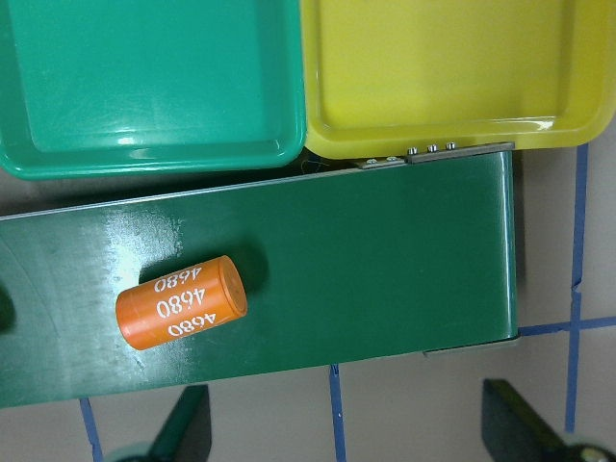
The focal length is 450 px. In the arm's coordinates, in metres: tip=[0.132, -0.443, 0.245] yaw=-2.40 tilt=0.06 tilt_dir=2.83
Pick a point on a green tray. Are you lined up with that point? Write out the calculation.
Green tray: pixel (133, 86)
Going straight down, the gripper lands at: (318, 268)
Gap right in the image ~ -0.147 m
Gap up in the image ~ 0.144 m
Image right, in the arm's axes = (cos(yaw), sin(yaw)) = (cos(-2.40), sin(-2.40)) = (-0.737, -0.675)
Image up, in the arm's axes = (-sin(yaw), cos(yaw)) = (0.675, -0.737)
Move = gap right * image right + gap up * image up = -0.147 * (-0.737, -0.675) + 0.144 * (0.675, -0.737) = (0.206, -0.007) m
Goal = tip + move = (0.132, -0.443) + (0.206, -0.007) = (0.338, -0.450) m
Distance to move = sqrt(0.206**2 + (-0.007)**2) = 0.206 m
Lined up (within 0.02 m)? 0.206 >= 0.02, so no
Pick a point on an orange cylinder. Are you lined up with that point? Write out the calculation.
Orange cylinder: pixel (195, 298)
Going straight down, the gripper lands at: (318, 268)
Gap right in the image ~ -0.087 m
Gap up in the image ~ -0.010 m
Image right, in the arm's axes = (cos(yaw), sin(yaw)) = (cos(-2.40), sin(-2.40)) = (-0.737, -0.675)
Image up, in the arm's axes = (-sin(yaw), cos(yaw)) = (0.675, -0.737)
Move = gap right * image right + gap up * image up = -0.087 * (-0.737, -0.675) + (-0.010) * (0.675, -0.737) = (0.057, 0.066) m
Goal = tip + move = (0.132, -0.443) + (0.057, 0.066) = (0.189, -0.377) m
Distance to move = sqrt(0.057**2 + 0.066**2) = 0.087 m
Lined up (within 0.02 m)? 0.087 >= 0.02, so no
